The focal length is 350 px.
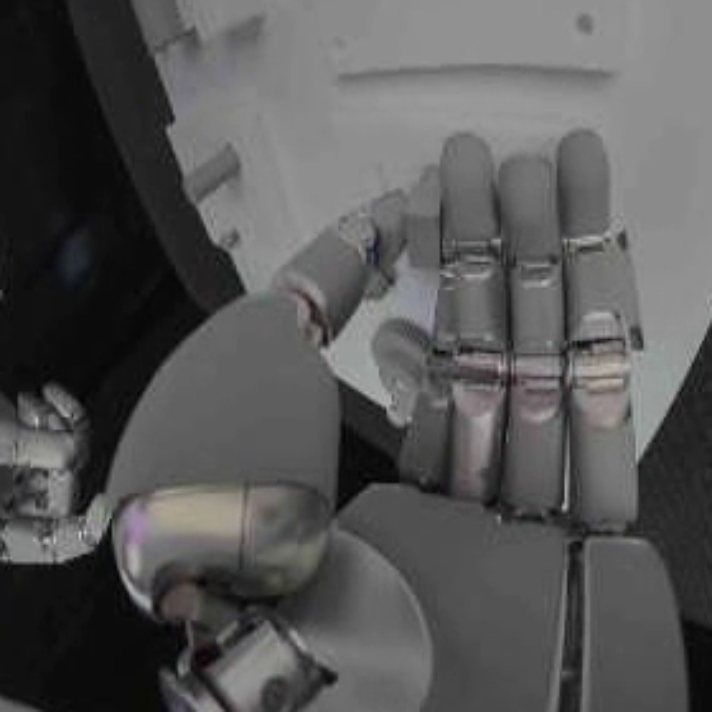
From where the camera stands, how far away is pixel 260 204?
0.677 feet

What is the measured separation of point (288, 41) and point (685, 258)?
0.167m

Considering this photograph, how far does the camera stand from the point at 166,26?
5.49 inches

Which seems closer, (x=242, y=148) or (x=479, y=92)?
(x=479, y=92)

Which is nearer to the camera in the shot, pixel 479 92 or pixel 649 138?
pixel 649 138

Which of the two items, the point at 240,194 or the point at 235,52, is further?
the point at 240,194

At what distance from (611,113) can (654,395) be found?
0.098 meters

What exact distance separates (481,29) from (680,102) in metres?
0.057

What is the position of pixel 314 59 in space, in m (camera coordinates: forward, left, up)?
(0.122, 0.019, 0.097)

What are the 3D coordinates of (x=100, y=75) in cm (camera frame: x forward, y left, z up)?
(33.5, 35.7, 28.5)

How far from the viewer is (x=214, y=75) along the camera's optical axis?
17.1cm

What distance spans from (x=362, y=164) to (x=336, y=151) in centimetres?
1.5

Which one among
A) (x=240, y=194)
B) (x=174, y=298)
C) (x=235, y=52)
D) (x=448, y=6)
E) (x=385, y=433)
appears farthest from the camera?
(x=174, y=298)

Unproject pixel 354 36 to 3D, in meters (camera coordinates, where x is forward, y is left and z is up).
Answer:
(0.099, 0.002, 0.087)

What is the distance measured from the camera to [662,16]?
1.76 inches

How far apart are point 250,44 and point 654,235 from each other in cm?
18.4

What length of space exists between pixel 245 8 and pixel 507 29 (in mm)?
113

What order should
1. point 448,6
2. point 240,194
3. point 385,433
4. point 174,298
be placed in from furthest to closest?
point 174,298, point 385,433, point 240,194, point 448,6

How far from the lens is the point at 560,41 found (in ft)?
0.205

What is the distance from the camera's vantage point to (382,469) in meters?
0.722

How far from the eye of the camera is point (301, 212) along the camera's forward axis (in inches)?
7.68

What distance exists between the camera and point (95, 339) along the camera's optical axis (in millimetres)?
1064

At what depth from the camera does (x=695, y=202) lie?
0.213 feet
